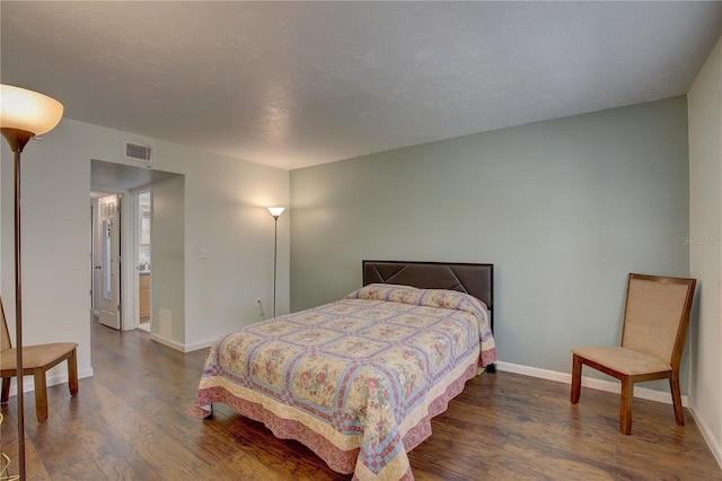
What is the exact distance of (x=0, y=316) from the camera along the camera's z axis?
8.45 feet

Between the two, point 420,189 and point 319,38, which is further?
point 420,189

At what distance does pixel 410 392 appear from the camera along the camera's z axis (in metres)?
1.90

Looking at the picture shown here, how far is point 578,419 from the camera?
2.44m

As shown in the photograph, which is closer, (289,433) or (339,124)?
(289,433)

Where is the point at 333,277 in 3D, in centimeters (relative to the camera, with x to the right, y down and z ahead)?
(-38, 51, 475)

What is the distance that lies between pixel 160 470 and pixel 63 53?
247 centimetres

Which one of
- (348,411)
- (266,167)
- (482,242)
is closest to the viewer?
(348,411)

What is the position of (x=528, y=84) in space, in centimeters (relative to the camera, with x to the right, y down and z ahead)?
(121, -113, 247)

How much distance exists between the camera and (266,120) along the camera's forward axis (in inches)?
123

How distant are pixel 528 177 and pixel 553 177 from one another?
212 mm

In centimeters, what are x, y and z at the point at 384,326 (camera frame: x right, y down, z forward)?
(18, 67, 264)

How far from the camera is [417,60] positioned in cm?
213

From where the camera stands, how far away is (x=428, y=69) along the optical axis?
7.38ft

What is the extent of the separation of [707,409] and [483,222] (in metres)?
2.08

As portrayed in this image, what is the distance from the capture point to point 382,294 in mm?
3682

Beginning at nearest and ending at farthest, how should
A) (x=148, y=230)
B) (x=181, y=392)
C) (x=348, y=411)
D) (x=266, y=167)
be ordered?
(x=348, y=411) → (x=181, y=392) → (x=266, y=167) → (x=148, y=230)

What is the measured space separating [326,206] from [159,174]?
206 cm

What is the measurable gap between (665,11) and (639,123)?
1358 mm

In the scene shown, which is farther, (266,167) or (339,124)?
(266,167)

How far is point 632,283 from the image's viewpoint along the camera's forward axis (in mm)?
2762

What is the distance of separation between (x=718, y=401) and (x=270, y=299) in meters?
4.52

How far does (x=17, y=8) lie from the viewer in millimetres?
1636
